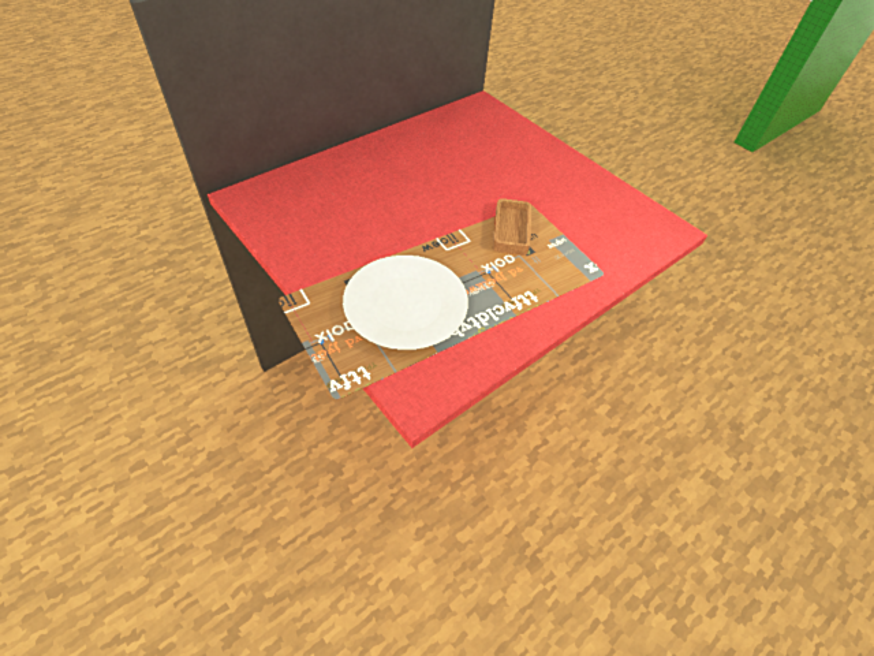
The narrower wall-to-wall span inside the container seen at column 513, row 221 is 5.8 cm.
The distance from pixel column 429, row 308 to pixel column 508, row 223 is 28.9 cm.
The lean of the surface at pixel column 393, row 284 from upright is 88°.
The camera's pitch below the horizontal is 52°.
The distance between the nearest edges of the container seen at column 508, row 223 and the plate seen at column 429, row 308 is 11.7 cm.
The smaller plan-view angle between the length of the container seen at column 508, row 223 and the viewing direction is 3°.
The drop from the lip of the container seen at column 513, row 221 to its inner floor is 1.8 cm.
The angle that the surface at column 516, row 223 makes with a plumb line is 90°.
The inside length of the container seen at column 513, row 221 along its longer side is 12.6 cm.
